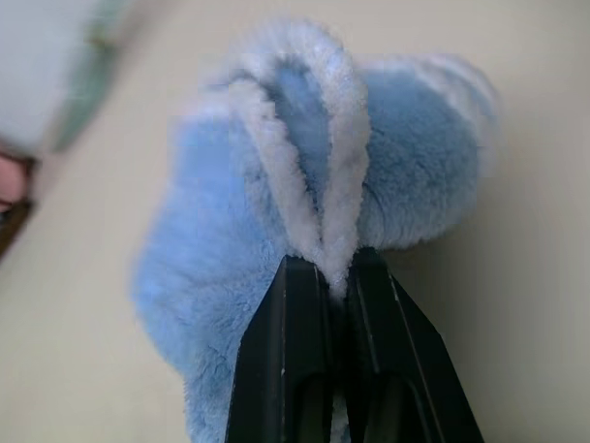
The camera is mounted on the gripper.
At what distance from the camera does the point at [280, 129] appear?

Approximately 8.7cm

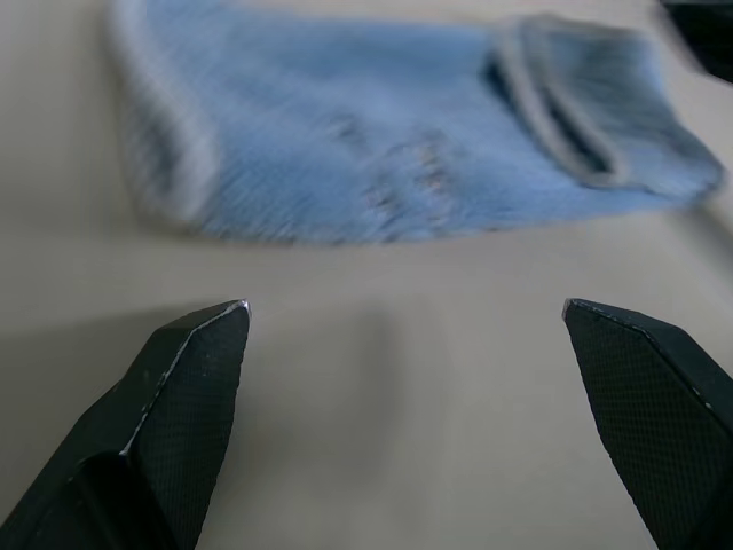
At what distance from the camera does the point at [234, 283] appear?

Approximately 10.9cm

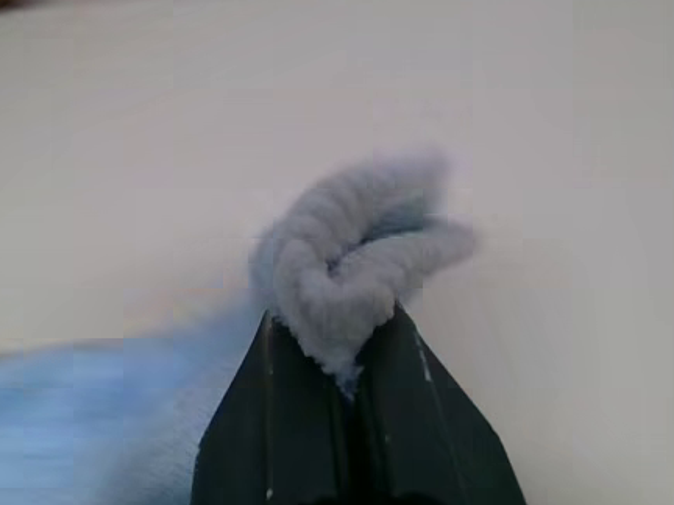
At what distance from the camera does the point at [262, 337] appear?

Approximately 7.3cm

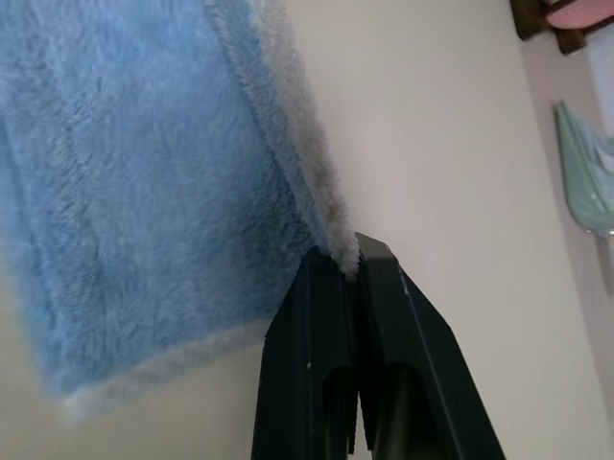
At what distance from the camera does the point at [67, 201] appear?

Approximately 8.3cm

